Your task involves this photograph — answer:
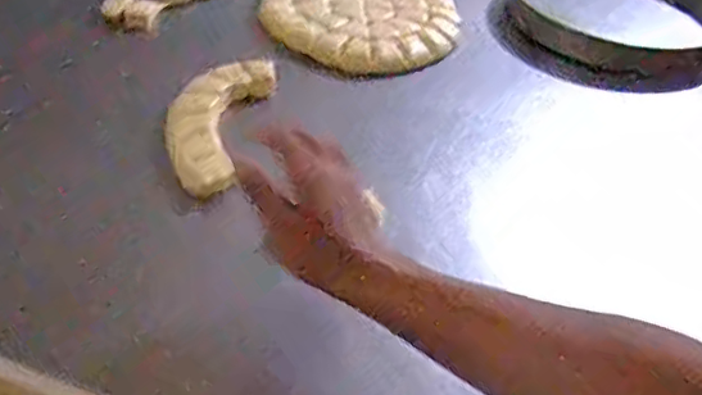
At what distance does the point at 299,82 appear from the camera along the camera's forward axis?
87.5 centimetres

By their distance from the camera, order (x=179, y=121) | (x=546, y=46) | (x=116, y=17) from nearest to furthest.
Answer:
(x=179, y=121) < (x=116, y=17) < (x=546, y=46)

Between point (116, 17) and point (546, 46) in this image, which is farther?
point (546, 46)

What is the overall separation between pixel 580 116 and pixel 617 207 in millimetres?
141

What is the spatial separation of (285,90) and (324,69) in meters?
0.084

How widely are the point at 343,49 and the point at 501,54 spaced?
22.2 cm

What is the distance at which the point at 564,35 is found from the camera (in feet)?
3.455

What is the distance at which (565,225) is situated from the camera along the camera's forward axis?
1.027 meters

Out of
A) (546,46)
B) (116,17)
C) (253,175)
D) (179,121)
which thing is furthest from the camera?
(546,46)

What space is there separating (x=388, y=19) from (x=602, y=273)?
46.4 cm

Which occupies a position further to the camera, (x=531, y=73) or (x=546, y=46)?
(x=546, y=46)

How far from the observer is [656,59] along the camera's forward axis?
99.0cm

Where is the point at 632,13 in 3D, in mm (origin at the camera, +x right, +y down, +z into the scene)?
(422, -277, 1088)

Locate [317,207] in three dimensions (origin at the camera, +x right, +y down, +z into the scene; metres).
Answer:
(-0.025, 0.007, 0.535)

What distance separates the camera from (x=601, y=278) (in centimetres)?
102.8

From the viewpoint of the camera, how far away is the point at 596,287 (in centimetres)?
104.1

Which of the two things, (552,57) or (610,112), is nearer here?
(610,112)

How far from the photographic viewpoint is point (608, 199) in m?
0.997

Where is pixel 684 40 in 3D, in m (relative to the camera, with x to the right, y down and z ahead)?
(0.485, -0.229, 1.056)

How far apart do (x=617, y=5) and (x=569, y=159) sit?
28.3 centimetres

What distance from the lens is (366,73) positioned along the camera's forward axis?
904 mm

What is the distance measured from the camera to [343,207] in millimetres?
538

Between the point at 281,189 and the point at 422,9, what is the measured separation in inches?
21.62
